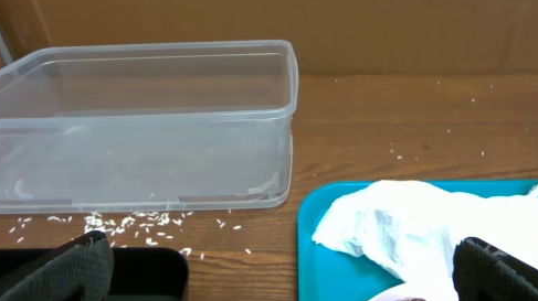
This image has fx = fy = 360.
> Which horizontal and vertical shift centers the end effector on the big teal serving tray at (341, 278)? Use centimetres.
right 4.3 cm; down 15.0 cm
> What is the distance that the fingertips are from the white napkin at (400, 223)? Use centimetres.
approx. 19.3 cm
> Robot, how far forward along the gripper's axis is the big teal serving tray at (341, 278) from your fingertips? Use centimetres.
approx. 12.0 cm
